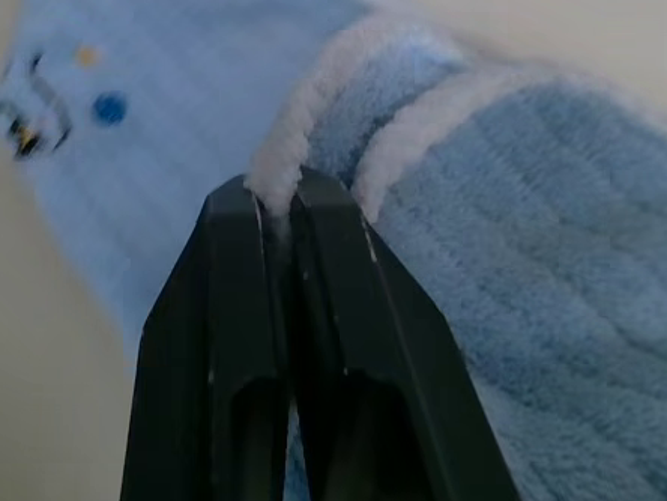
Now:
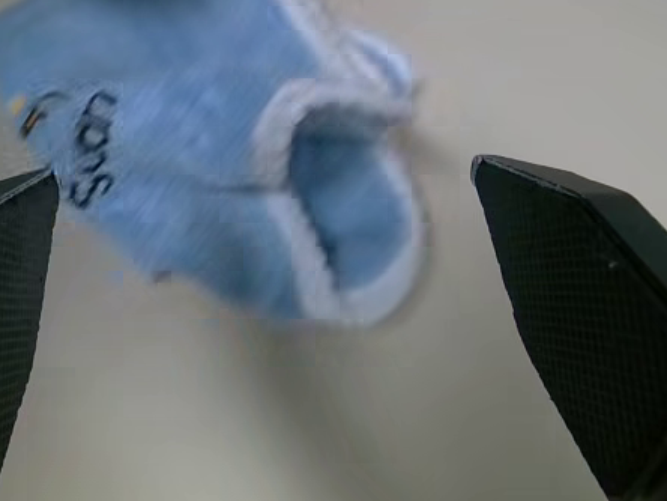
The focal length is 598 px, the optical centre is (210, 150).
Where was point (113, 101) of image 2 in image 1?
moved
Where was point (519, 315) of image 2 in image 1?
on the gripper
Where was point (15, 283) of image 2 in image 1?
on the gripper
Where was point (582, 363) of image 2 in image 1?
on the gripper
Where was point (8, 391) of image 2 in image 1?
on the gripper
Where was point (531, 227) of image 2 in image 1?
on the gripper
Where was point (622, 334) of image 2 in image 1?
on the gripper
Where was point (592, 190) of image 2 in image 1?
on the gripper
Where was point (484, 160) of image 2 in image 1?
on the gripper
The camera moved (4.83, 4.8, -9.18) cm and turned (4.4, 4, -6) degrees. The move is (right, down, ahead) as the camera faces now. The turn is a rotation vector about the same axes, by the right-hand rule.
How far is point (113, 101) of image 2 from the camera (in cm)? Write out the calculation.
Match in image 1: it moved, so can't triangulate
Depth by eye ≈ 21.1 cm
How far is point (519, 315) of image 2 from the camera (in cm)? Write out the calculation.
Match in image 1: it moves with the camera, so can't triangulate
Depth by eye ≈ 8.8 cm
